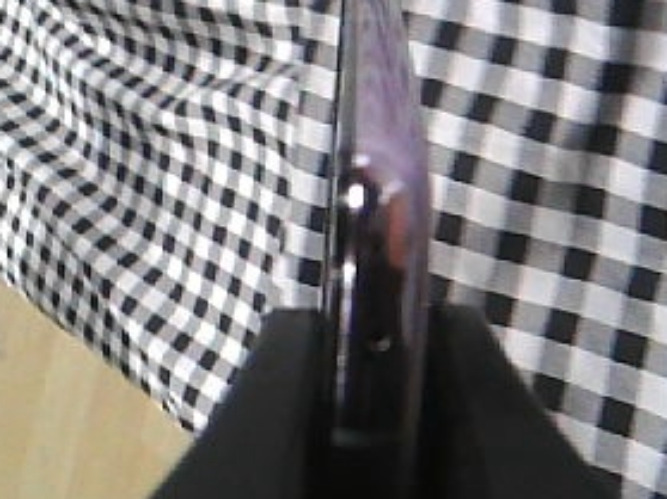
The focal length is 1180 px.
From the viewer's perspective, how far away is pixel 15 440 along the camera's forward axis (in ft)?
5.867

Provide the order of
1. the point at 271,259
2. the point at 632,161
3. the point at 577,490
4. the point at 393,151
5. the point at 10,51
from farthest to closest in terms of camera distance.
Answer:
the point at 10,51, the point at 271,259, the point at 632,161, the point at 393,151, the point at 577,490

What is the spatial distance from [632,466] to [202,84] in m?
0.350

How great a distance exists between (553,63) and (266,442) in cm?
29.1

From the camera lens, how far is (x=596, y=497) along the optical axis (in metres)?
0.084

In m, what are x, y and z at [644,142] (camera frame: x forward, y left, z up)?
(0.350, -0.093, 0.032)

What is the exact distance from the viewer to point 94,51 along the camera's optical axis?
2.319ft

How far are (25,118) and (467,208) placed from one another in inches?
17.49

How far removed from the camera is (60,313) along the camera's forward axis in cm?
73.4

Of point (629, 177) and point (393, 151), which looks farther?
point (629, 177)

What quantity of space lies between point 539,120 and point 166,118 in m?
0.312

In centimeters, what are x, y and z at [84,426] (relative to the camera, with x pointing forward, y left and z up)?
(165.4, 33.3, -23.6)

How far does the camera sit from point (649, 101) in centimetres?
34.7

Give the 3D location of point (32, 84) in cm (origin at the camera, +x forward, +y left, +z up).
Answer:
(75.3, 19.1, 10.5)

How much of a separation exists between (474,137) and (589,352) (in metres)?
0.076

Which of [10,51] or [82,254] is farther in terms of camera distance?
[10,51]

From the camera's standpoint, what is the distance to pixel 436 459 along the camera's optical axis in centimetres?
10.7

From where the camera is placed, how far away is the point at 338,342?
10.3 cm

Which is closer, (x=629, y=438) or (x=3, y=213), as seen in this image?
(x=629, y=438)

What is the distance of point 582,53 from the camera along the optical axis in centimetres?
35.3

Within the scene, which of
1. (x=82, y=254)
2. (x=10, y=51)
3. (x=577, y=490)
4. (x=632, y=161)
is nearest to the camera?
(x=577, y=490)

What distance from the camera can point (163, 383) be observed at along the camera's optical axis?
61.8cm

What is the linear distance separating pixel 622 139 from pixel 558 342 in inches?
2.58
